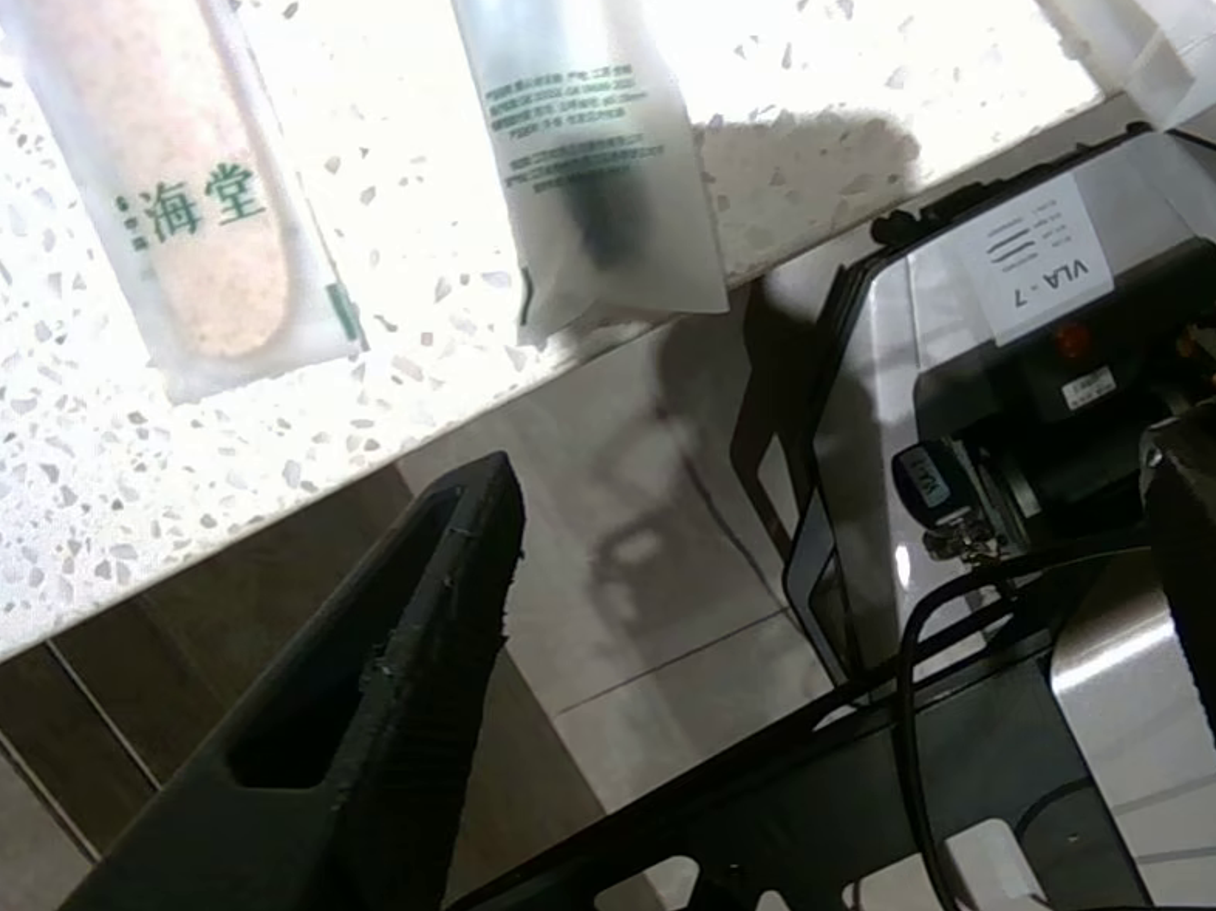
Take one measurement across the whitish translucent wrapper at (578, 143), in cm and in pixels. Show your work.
Physical span ~ 3.1 cm
Endpoints: (496, 161), (687, 121)
Span in the image = sqrt((687 - 496)**2 + (161 - 121)**2) = 195 px
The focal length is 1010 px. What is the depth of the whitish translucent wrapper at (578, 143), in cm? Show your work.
Depth = focal length * physical span / span in the image = 1010 * 3.1 / 195 = 16.1 cm
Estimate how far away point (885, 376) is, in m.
0.839
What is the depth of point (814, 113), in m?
0.173
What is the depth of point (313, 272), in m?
0.174
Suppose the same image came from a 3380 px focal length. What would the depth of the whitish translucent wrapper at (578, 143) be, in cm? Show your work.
Depth = focal length * physical span / span in the image = 3380 * 3.1 / 195 = 53.7 cm
